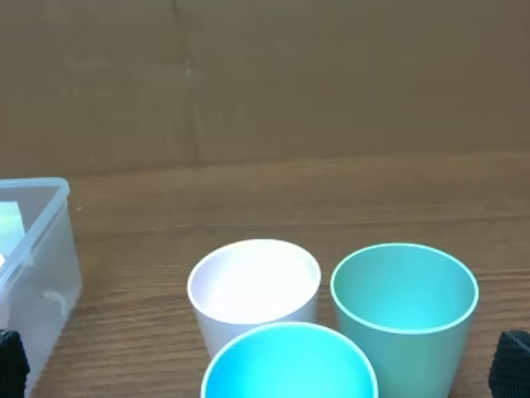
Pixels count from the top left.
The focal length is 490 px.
**Question:** Which side edge of the image is the green cup near <402, 286> not close to, right or left? Answer in JSON.
**Answer:** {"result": "left"}

**Question:** A curtain drawn sideways across the camera's view hides the green cup near <402, 286> sooner than the blue cup near <291, 380>. Was it drawn from the left or right? Answer in JSON.
**Answer:** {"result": "right"}

**Question:** In a y-up frame laid over the photo, is the y component of the offset vector from the green cup near <402, 286> toward the blue cup near <291, 380> negative or positive? Answer in JSON.
**Answer:** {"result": "negative"}

